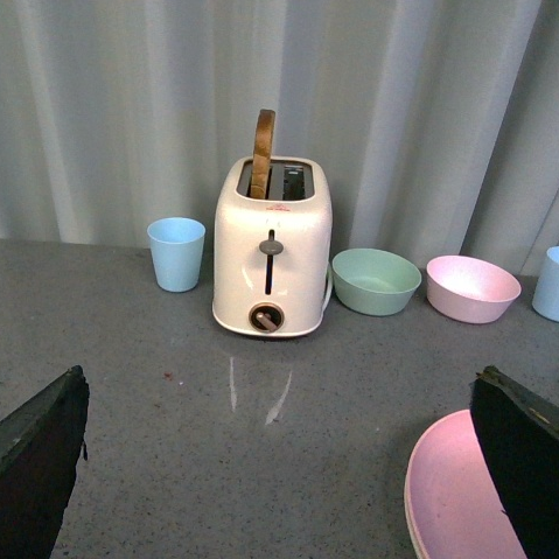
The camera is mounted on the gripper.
How far forward of the tool tip is the pink plate at pixel <453, 523>, along the tool axis?
1. 14 centimetres
2. 30 centimetres
Answer: 1.
Am I to the right of the pink plate at pixel <453, 523>, meaning I should slide left?
1. No
2. Yes
Answer: 1.
Relative to the claw's center line in the wrist camera, how far up or down is the pink plate at pixel <453, 523>?
1. down: 27 centimetres
2. up: 27 centimetres
Answer: 1.
